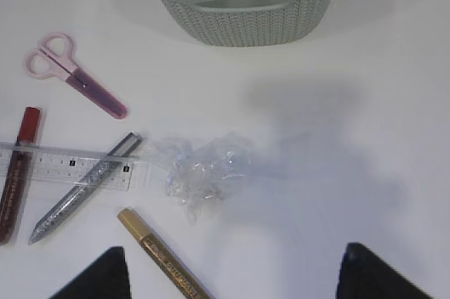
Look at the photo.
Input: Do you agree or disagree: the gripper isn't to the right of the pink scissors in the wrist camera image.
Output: disagree
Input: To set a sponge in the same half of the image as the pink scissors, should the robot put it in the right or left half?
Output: left
